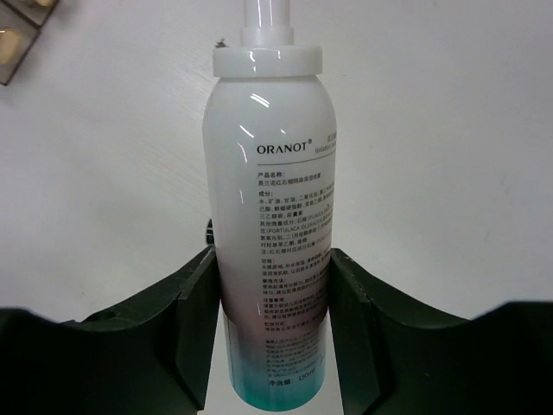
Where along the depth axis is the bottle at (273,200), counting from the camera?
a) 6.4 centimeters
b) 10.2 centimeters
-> b)
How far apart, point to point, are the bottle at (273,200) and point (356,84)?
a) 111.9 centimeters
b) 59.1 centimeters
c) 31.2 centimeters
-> c)
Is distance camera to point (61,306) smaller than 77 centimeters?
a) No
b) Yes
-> b)
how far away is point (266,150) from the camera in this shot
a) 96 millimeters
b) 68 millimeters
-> a)
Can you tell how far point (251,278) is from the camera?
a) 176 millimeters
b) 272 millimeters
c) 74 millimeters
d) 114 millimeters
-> d)
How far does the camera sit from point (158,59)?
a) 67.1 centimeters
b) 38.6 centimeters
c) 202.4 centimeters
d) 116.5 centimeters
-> b)
